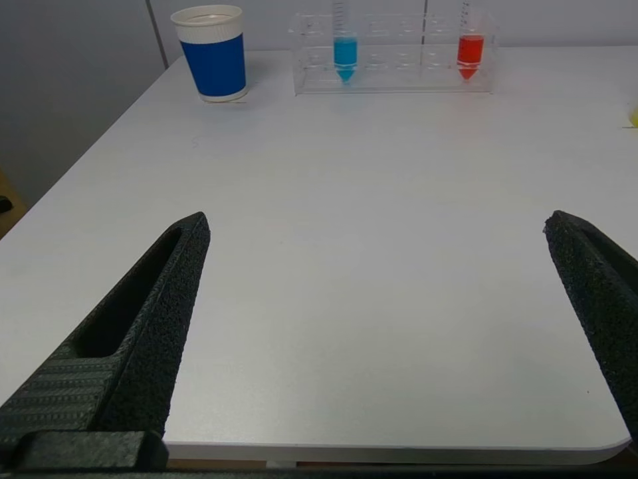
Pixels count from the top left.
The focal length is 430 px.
> How much farther from the camera is the blue-pigment tube at 345,56 than the white worktop at 351,266?
A) 20.3 cm B) 12.6 cm
A
> How much farther from the camera is the blue paper cup at 212,60 than point 434,144?
A) 3.4 cm B) 6.8 cm
B
> How much farther from the camera is the red-pigment tube at 470,54 than point 173,203?
A) 17.0 cm B) 10.7 cm
B
> How much farther from the camera is point 43,88 than point 38,320?
A) 51.1 cm B) 31.1 cm
A
> What depth would a depth sensor at the camera report for point 410,74?
A) 89.4 cm B) 51.1 cm
B
> Say the depth of point 370,444.
A) 20.6 cm B) 11.4 cm
A
